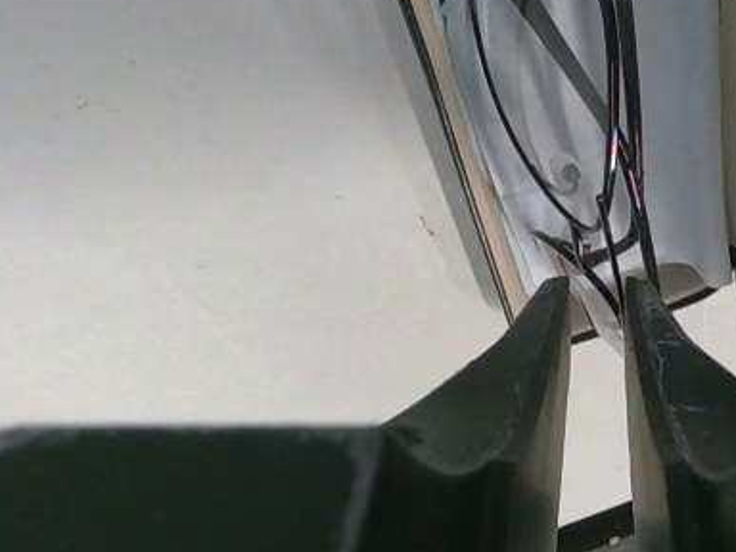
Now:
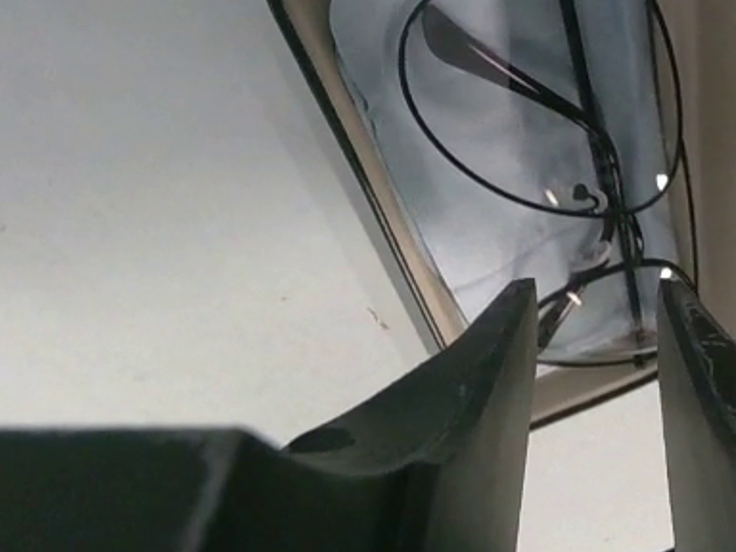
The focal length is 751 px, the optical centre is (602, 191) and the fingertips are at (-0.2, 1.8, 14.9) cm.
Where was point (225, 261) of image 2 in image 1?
[287, 153]
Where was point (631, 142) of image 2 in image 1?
[691, 61]
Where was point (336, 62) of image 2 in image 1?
out of view
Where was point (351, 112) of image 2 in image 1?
[426, 9]
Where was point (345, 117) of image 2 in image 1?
[422, 16]
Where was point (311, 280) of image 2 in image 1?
[365, 180]
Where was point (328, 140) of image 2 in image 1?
[400, 38]
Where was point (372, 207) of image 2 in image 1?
[438, 112]
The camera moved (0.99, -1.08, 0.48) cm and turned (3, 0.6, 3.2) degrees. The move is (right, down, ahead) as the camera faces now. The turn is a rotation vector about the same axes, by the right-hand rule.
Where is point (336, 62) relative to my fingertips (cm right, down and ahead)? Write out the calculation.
Same point in image 1: out of view, so can't triangulate
Estimated depth ≈ 13.3 cm
Right of the camera = (x − centre x) × depth ÷ focal length = (336 − 602) × 13.3 ÷ 751 = -4.7 cm
Down from the camera = (y − centre y) × depth ÷ focal length = (62 − 191) × 13.3 ÷ 751 = -2.3 cm
From the fingertips = (right, down, depth) − fingertips = (-4.7, -2.3, 13.3) − (-0.2, 1.8, 14.9) = (-4.5, -4.1, -1.6) cm
If I closed now, would that point be between the fingertips? no
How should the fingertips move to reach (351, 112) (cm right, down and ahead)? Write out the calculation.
Same point in image 1: (426, 9)
Lens distortion: small
Corrected for the turn = (426, 9) rotated by (-3, -0.6, -3.2) degrees = (411, 60)
Shift in x = 411 − 351 = 60 px
Pixels from centre = 411 − 602 = -191 px
Depth = (focal length × move right − pixels from centre × move ahead) ÷ shift = (751 × 0.99 − (-191) × 0.48) ÷ 60 = (743.49 − (-91.68)) ÷ 60 = 835.17 ÷ 60 = 13.9 cm
Right of the camera = (x − centre x) × depth ÷ focal length = (351 − 602) × 13.9 ÷ 751 = -4.6 cm
Down from the camera = (y − centre y) × depth ÷ focal length = (112 − 191) × 13.9 ÷ 751 = -1.5 cm
From the fingertips = (right, down, depth) − fingertips = (-4.6, -1.5, 13.9) − (-0.2, 1.8, 14.9) = (-4.4, -3.3, -1.0) cm
If I closed now, would that point be between the fingertips? no
